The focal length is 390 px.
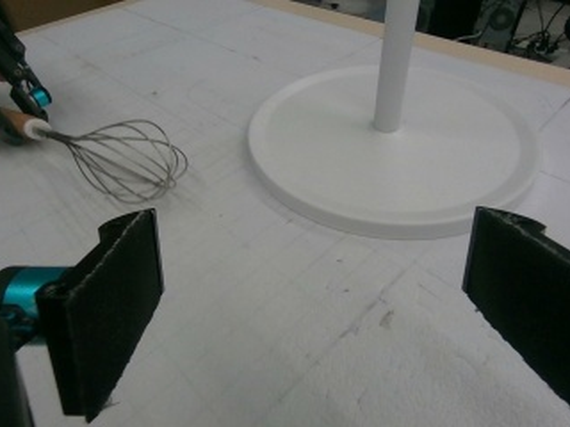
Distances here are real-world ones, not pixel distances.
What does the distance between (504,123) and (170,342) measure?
10.72 inches

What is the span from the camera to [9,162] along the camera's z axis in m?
0.306

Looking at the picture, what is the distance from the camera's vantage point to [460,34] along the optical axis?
1.624 m

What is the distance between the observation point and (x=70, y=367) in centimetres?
6.2

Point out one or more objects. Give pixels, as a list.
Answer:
- wire balloon (129, 161)

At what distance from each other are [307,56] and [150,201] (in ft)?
0.835

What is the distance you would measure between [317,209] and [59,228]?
0.554 feet

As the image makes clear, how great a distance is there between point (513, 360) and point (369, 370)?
0.064m

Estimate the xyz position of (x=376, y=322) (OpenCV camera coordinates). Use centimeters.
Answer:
(4.5, 5.3, 19.0)

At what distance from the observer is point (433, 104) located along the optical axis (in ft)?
1.023

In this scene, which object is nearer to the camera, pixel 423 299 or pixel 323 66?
pixel 423 299

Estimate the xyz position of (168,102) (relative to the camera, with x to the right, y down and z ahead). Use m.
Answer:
(-0.110, -0.105, 0.362)

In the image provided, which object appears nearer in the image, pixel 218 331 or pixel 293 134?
pixel 218 331

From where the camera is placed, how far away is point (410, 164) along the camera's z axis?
259 mm

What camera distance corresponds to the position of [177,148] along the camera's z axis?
30.6 centimetres

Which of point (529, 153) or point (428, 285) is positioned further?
point (529, 153)

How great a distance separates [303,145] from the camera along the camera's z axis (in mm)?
282

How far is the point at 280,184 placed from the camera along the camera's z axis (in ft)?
0.824
